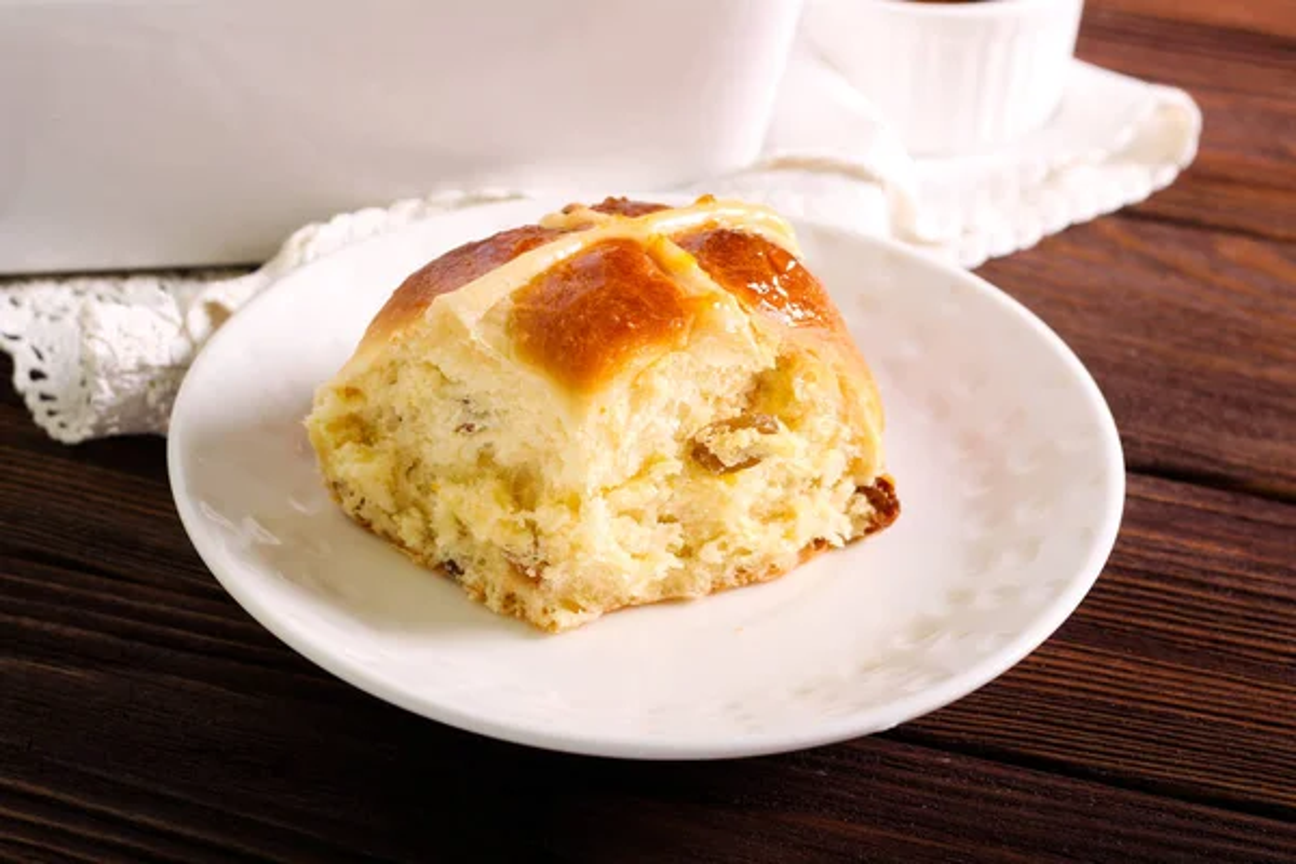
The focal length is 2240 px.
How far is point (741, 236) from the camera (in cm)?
41.3
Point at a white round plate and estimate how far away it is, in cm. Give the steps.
Pixel: (713, 655)
Edges: (189, 525), (1115, 532)
Size in the image = √((1115 - 189)² + (532 - 525)²) = 926 px
True size ≈ 16.4 cm
Depth = focal length × true size / size in the image = 2240 × 16.4 / 926 = 39.7 cm
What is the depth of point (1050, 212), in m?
0.550
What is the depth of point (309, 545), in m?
0.398
